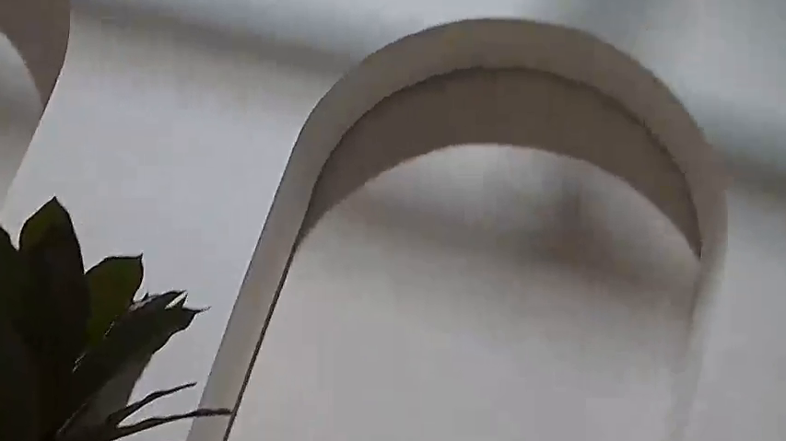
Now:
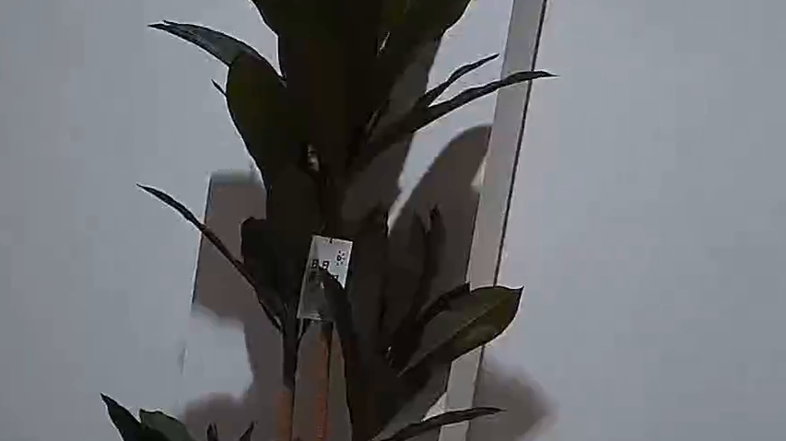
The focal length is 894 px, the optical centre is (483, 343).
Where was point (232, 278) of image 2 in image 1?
out of view
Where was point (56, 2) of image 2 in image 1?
out of view
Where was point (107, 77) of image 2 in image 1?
out of view
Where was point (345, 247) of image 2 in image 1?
out of view
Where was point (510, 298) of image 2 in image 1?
out of view
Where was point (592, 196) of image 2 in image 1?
out of view
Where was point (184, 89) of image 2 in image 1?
out of view
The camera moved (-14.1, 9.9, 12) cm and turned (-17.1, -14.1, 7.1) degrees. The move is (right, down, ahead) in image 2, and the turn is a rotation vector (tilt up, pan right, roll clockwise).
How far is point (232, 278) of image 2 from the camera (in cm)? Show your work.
Match in image 1: out of view, so can't triangulate
Estimated depth ≈ 154.9 cm
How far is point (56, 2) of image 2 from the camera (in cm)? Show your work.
Match in image 1: out of view, so can't triangulate
Estimated depth ≈ 181.4 cm
